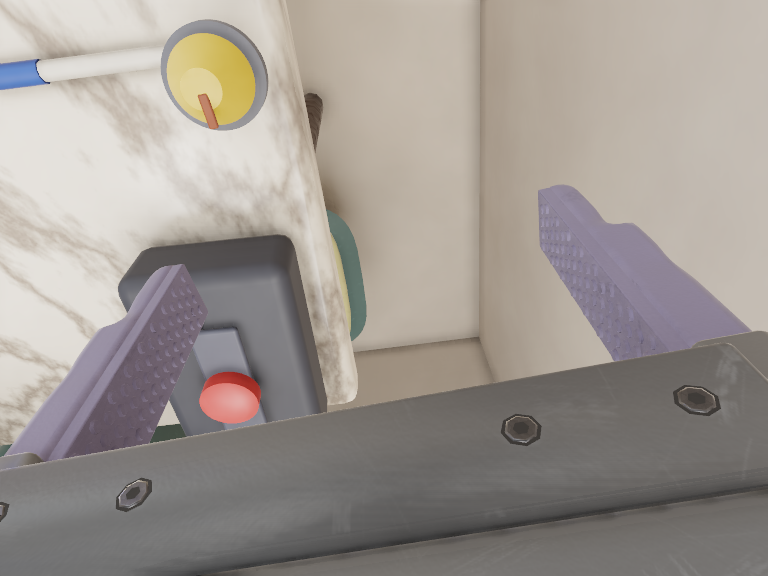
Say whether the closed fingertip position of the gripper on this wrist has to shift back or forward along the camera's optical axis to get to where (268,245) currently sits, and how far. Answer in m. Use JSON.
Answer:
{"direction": "forward", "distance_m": 0.138}

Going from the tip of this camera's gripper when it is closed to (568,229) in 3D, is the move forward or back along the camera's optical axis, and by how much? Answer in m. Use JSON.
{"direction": "back", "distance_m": 0.031}

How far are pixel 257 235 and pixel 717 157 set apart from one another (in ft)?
1.050

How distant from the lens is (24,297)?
0.325 meters

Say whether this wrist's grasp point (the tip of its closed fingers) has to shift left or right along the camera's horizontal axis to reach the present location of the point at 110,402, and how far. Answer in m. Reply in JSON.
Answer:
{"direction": "left", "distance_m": 0.053}

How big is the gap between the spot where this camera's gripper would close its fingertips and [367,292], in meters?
1.109

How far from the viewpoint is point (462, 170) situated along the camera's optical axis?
1090mm

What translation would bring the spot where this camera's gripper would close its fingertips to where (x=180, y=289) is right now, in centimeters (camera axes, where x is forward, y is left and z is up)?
(-0.7, 5.5, -1.1)

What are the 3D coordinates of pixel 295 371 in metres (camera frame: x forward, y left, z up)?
(0.311, 0.057, -0.054)

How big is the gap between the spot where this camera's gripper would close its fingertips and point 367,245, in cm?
103.5

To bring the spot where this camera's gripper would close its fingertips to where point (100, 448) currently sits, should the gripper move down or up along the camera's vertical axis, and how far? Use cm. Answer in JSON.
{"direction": "down", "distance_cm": 4.4}

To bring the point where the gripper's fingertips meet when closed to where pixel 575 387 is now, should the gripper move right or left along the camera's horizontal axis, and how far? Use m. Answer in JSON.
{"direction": "right", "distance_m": 0.032}

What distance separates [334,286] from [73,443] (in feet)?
0.829

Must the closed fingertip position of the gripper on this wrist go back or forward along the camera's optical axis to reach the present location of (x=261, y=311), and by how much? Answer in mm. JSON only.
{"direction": "forward", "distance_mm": 130}

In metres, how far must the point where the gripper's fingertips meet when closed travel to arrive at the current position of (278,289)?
0.135

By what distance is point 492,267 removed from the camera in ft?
3.556

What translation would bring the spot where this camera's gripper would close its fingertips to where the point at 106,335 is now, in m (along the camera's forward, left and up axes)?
(-0.030, 0.064, -0.023)

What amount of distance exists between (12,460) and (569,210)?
0.134 m

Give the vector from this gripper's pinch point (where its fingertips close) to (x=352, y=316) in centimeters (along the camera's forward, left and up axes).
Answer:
(82.4, 5.7, -6.9)

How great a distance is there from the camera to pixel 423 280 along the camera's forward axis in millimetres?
1250
